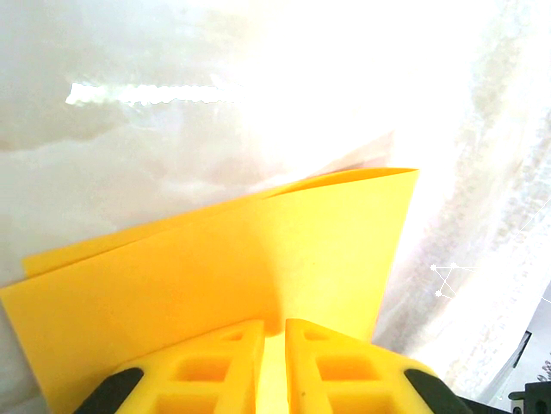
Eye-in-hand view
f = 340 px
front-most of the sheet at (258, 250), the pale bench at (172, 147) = pale bench
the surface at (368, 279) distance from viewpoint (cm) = 12.0
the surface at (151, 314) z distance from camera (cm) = 6.8
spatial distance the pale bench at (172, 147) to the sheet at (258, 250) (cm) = 3.3
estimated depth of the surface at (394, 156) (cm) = 10.4
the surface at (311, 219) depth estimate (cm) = 8.7
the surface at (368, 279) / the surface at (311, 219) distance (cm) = 4.6
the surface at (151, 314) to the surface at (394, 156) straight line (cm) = 8.1
